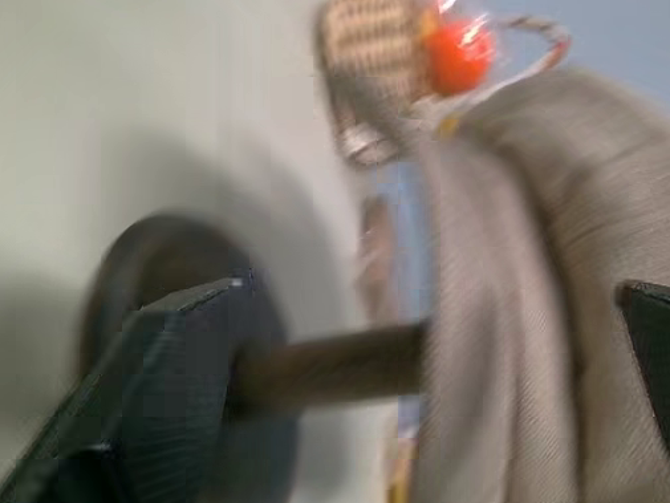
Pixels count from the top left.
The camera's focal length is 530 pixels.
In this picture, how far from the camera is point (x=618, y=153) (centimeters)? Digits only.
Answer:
15.5
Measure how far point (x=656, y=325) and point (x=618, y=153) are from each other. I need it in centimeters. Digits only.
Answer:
8.5
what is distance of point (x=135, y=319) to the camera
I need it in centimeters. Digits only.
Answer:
7.4
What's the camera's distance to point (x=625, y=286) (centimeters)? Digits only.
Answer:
10.1
